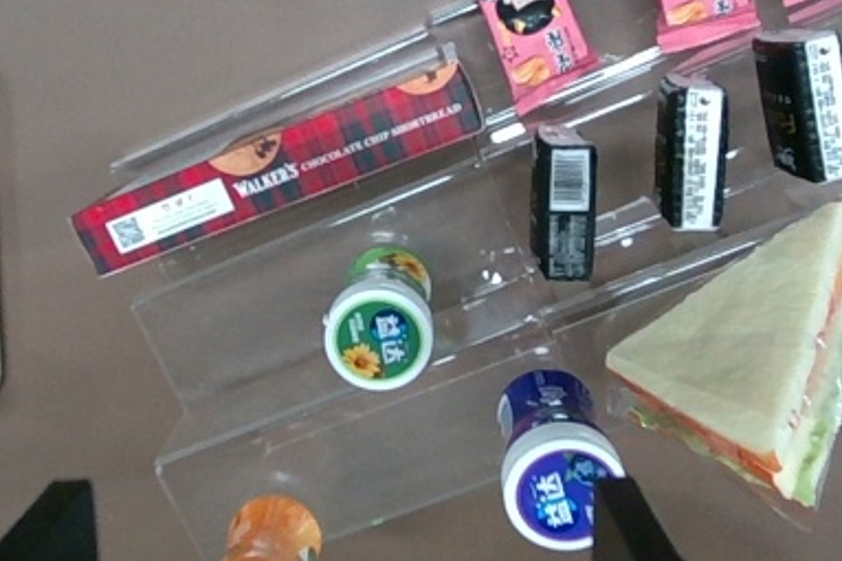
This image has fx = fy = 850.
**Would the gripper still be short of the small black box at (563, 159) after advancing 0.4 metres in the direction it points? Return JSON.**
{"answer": false}

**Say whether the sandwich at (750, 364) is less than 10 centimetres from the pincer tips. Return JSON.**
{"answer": false}

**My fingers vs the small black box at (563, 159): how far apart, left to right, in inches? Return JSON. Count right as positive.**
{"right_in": 3.5}

